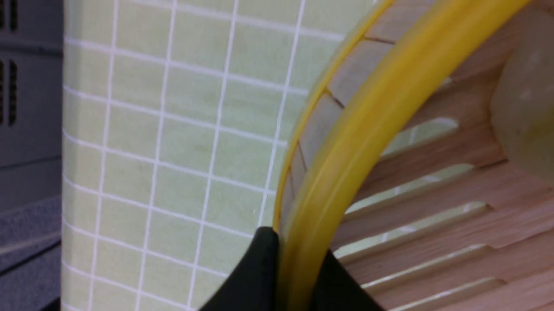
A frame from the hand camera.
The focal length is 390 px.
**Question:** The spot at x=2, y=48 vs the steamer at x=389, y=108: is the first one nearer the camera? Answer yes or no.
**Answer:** No

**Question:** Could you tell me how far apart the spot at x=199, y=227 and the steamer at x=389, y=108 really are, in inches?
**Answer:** Roughly 10.6 in.

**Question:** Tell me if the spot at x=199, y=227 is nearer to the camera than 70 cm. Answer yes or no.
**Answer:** Yes

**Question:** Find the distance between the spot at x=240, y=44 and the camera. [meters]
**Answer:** About 0.276 m from the camera.

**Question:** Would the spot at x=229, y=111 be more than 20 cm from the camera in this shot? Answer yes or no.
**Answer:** Yes

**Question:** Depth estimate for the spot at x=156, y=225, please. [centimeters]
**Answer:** The camera is 32.1 cm from the spot at x=156, y=225.

